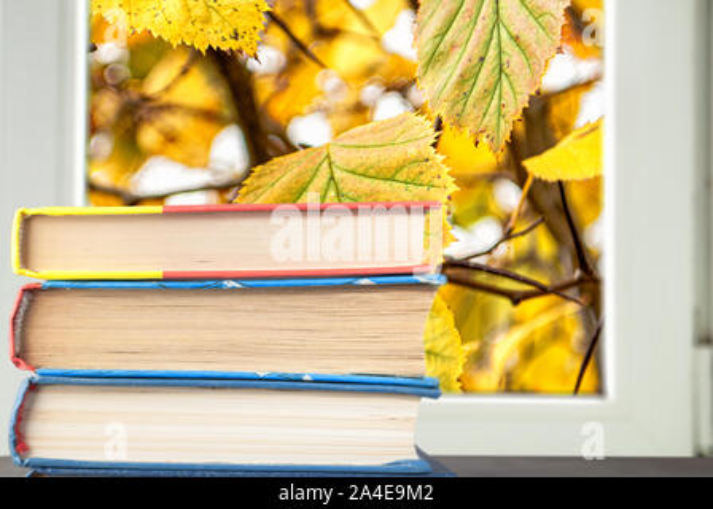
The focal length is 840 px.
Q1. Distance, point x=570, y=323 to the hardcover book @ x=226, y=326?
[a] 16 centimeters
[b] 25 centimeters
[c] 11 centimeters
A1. a

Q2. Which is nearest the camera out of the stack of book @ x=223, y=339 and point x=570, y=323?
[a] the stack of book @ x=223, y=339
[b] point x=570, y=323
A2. a

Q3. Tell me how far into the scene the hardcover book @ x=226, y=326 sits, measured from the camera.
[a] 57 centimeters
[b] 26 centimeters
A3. b

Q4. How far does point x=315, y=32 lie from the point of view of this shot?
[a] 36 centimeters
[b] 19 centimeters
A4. a

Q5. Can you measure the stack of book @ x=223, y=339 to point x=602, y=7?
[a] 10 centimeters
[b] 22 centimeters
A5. b

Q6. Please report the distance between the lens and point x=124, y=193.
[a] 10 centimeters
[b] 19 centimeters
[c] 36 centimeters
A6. c

